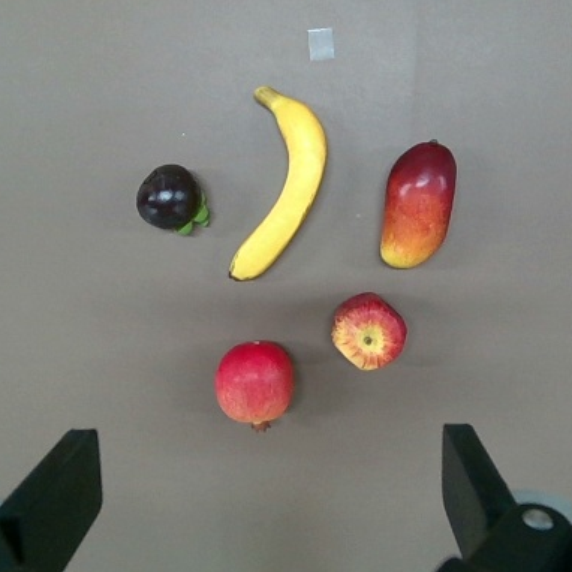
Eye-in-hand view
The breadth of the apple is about 70 millimeters.
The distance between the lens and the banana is 548 millimeters.
